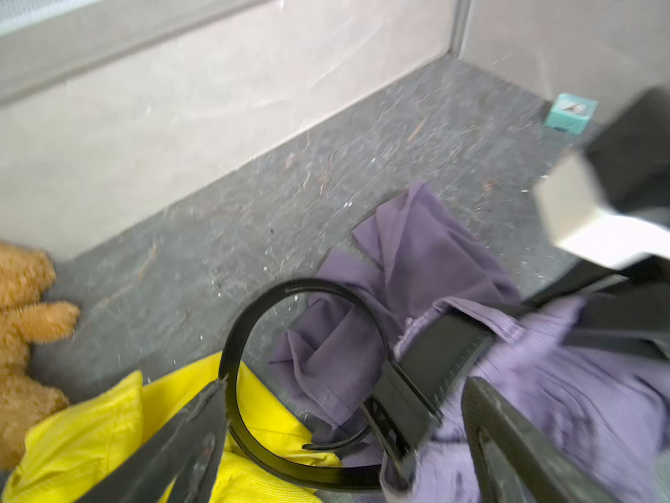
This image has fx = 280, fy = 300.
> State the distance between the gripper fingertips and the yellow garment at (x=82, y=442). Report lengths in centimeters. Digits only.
29.9
